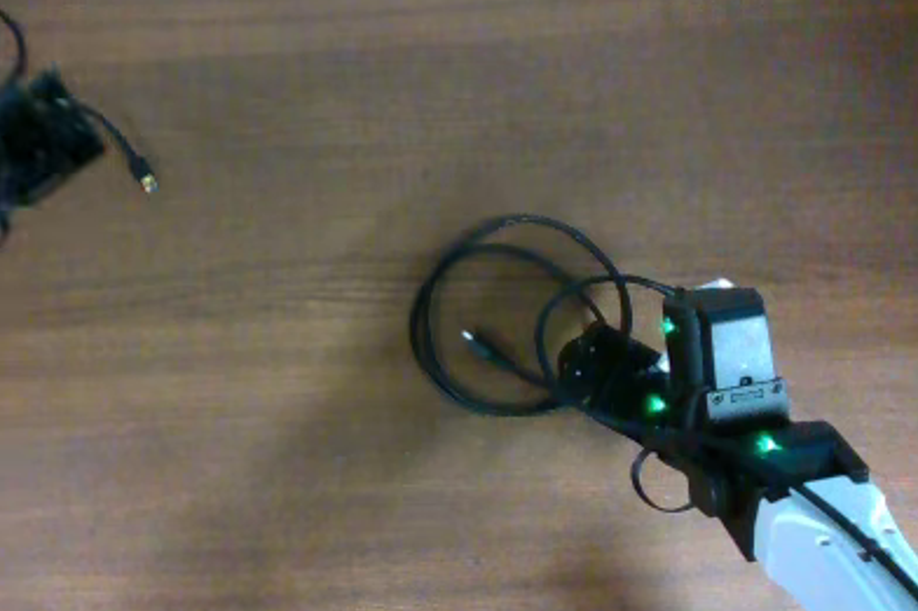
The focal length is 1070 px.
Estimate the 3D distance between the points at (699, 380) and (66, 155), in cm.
43.1
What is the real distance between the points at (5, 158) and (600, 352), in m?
0.441
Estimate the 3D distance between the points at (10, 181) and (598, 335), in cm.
42.9
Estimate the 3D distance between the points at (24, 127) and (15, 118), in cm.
0.9
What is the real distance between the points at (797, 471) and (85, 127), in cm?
48.6
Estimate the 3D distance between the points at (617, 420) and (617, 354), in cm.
4.8
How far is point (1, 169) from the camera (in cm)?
66.5
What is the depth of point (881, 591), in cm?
51.9
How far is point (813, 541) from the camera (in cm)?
55.4
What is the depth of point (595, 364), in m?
0.794
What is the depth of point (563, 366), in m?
0.848
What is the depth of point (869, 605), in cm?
51.5
